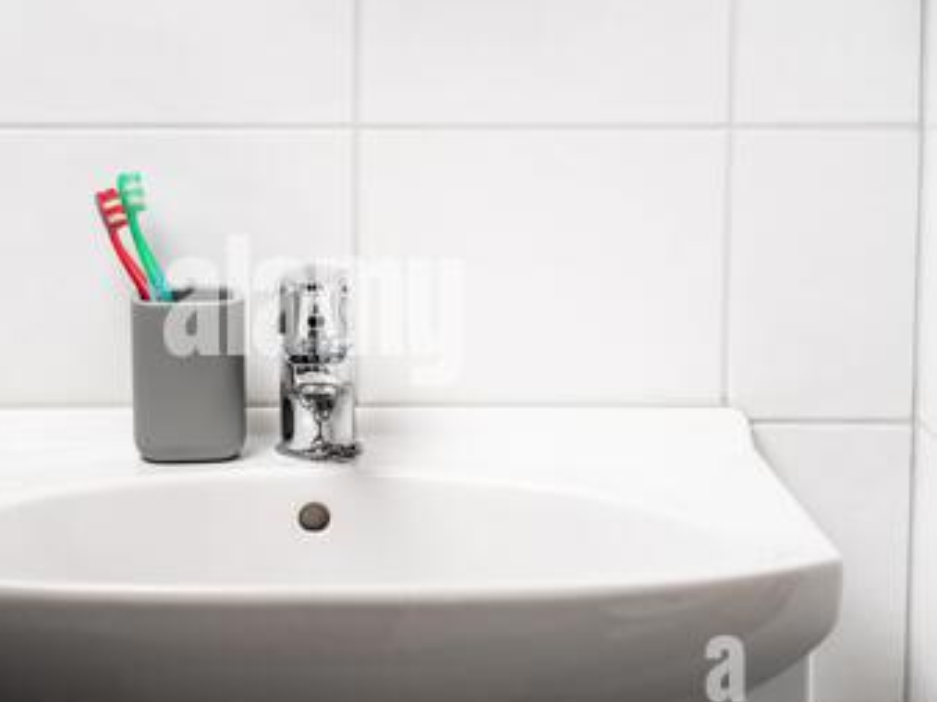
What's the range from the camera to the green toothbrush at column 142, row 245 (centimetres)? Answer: 150.9 centimetres.
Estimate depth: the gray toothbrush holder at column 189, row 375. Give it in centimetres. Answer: 148.3 centimetres.
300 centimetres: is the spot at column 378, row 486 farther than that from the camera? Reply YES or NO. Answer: NO.
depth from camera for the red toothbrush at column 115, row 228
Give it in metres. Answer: 1.512 metres.
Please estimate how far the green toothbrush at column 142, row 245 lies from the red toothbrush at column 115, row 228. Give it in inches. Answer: 0.8 inches.
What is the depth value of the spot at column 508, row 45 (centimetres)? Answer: 155.2 centimetres.
